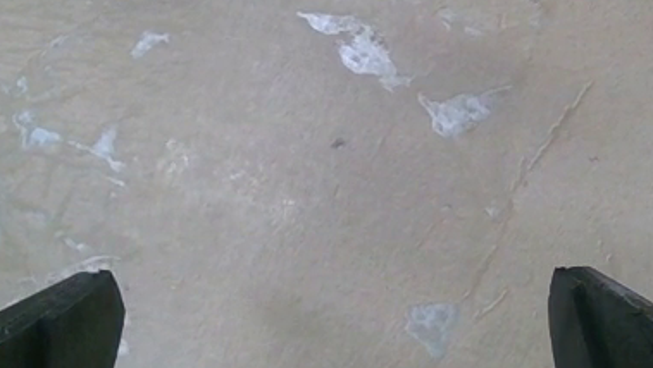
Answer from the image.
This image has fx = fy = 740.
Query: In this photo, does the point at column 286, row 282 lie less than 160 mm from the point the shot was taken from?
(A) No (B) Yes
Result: (A) No
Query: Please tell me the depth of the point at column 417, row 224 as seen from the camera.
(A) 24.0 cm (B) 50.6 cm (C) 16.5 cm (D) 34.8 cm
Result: (A) 24.0 cm
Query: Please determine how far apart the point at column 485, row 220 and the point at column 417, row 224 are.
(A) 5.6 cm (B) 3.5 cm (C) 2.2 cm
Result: (C) 2.2 cm
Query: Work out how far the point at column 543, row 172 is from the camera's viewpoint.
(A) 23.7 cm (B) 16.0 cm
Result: (A) 23.7 cm
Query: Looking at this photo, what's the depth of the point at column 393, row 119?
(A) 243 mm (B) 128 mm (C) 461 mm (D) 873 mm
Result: (A) 243 mm
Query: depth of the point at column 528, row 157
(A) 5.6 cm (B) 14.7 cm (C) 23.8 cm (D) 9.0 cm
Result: (C) 23.8 cm
